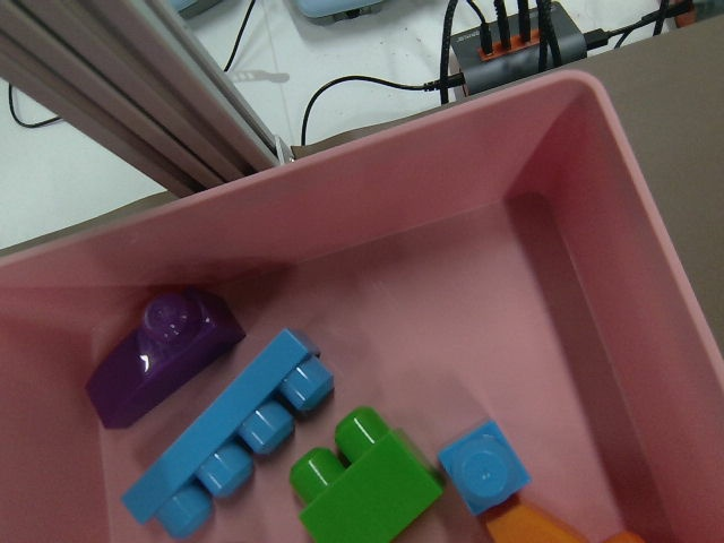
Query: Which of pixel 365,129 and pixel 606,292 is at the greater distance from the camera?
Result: Pixel 365,129
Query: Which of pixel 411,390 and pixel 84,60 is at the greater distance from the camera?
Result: Pixel 411,390
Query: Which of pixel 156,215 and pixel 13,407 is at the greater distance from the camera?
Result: Pixel 13,407
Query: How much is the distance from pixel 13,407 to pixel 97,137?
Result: 0.153 m
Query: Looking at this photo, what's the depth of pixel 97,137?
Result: 0.238 m
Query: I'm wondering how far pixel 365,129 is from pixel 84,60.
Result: 0.173 m
